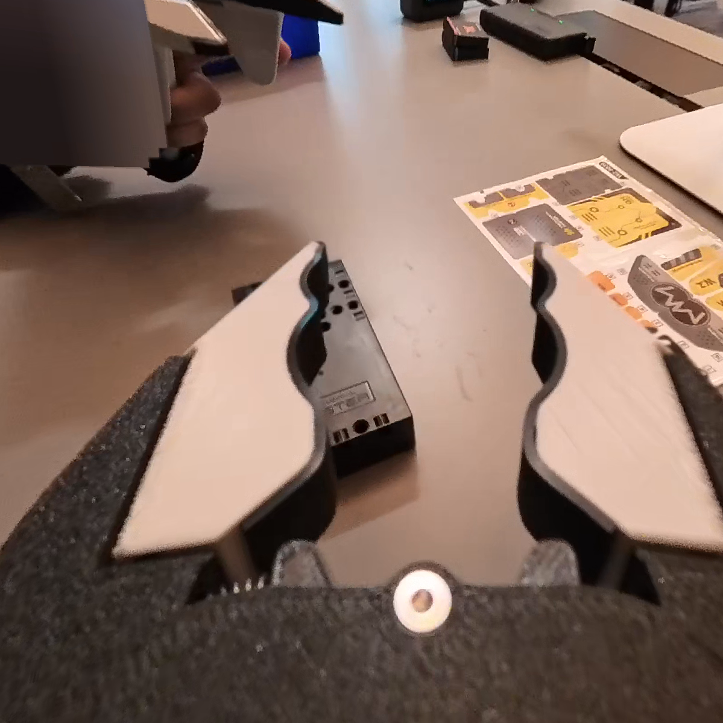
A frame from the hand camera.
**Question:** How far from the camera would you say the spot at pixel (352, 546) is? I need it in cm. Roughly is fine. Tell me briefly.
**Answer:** 19 cm, roughly.

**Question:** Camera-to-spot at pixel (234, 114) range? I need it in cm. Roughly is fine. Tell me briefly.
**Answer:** Around 43 cm.

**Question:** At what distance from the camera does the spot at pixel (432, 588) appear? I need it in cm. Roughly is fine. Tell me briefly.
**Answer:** About 6 cm.

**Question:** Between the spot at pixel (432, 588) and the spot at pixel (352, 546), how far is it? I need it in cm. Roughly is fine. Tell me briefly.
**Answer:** Looks like 14 cm.

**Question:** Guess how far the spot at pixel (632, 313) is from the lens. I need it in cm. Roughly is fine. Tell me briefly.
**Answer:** The camera is 24 cm from the spot at pixel (632, 313).

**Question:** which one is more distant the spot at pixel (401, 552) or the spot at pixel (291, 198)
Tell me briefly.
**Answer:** The spot at pixel (291, 198), I'd say.

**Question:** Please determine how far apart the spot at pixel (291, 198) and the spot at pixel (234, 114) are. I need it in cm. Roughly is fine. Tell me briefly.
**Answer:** I'd say 16 cm.

